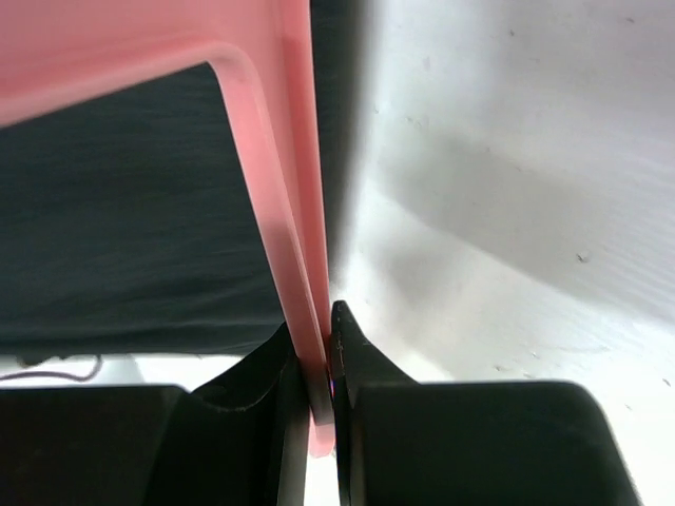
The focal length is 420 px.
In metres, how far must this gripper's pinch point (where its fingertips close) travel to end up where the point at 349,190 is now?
0.059

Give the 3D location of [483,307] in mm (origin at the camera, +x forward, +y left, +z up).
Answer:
(156, -54, -19)

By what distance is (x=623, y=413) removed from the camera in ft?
0.439

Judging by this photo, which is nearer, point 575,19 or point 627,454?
point 575,19

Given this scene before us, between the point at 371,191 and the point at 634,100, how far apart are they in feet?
0.311

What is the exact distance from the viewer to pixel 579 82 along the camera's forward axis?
0.341 feet

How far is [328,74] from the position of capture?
0.156 m

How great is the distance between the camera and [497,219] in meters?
0.137

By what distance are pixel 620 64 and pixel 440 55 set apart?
0.162 ft

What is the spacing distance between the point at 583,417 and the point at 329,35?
14.8 cm

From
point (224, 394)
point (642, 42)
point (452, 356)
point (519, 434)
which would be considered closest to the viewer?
point (519, 434)

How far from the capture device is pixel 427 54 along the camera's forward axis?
130 millimetres

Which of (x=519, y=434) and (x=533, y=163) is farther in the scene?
(x=533, y=163)

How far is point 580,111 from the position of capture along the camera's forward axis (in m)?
0.107

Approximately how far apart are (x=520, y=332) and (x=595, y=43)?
0.306 ft

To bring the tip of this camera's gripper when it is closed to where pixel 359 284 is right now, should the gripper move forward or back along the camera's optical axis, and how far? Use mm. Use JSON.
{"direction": "forward", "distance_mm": 57}

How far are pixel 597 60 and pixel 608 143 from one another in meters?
0.020

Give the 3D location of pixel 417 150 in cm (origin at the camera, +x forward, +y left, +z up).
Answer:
(14.8, -2.8, 3.8)

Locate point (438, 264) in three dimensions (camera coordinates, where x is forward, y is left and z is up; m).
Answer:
(0.164, -0.039, -0.003)

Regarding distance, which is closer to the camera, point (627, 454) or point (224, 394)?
point (224, 394)

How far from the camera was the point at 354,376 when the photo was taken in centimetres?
8.1

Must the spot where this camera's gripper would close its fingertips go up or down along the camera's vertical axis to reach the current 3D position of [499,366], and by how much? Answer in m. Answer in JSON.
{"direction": "down", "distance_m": 0.024}

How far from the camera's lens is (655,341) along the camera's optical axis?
0.117m

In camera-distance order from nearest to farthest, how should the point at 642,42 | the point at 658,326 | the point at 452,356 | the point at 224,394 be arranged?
the point at 224,394
the point at 642,42
the point at 658,326
the point at 452,356

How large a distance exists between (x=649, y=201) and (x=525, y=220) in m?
0.033

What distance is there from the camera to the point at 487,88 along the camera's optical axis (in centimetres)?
12.1

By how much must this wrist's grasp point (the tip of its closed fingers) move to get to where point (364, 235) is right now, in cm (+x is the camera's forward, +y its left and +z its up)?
(3.9, -1.6, 2.8)
